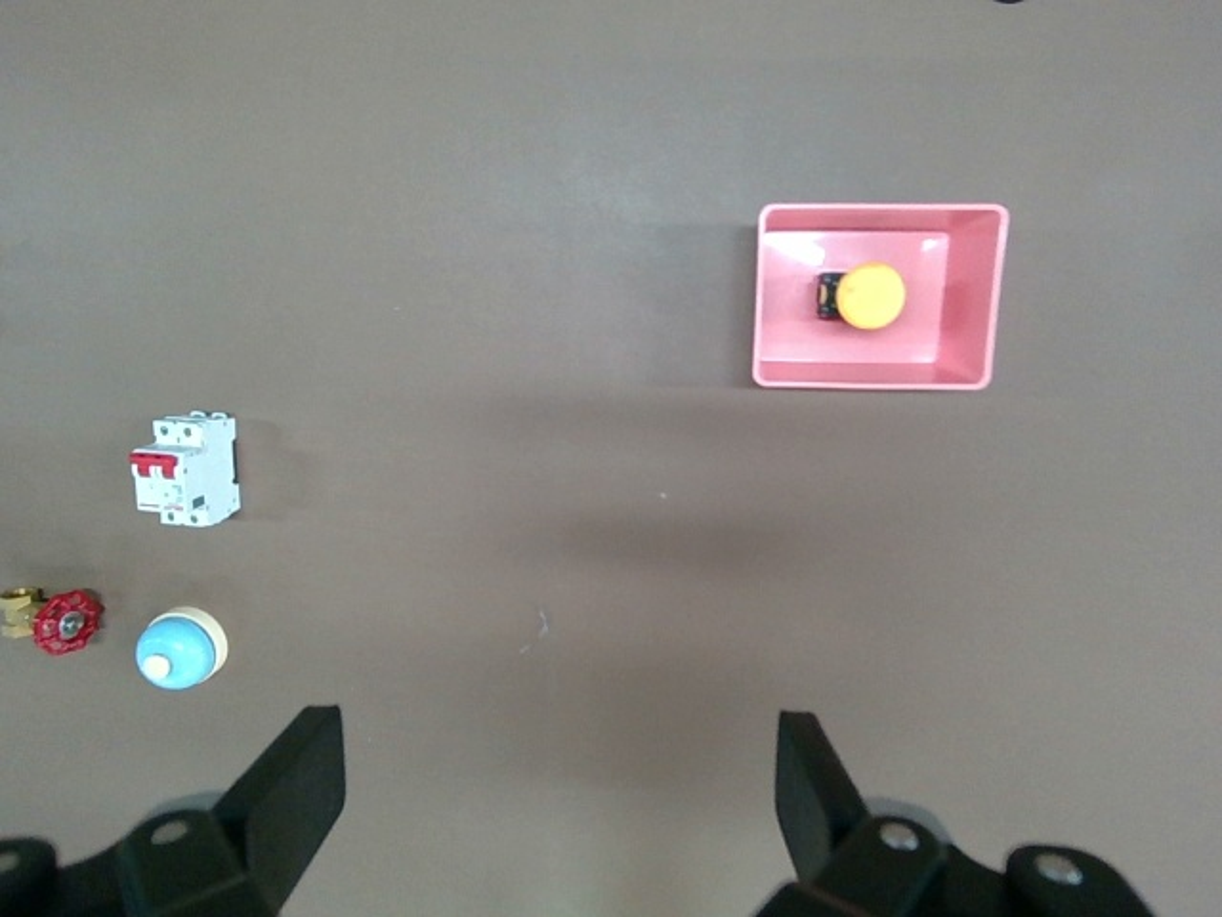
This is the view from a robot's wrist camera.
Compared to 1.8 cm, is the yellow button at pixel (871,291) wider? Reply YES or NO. YES
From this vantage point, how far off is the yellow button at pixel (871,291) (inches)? 17.0 in
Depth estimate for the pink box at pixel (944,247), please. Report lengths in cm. 49.9 cm
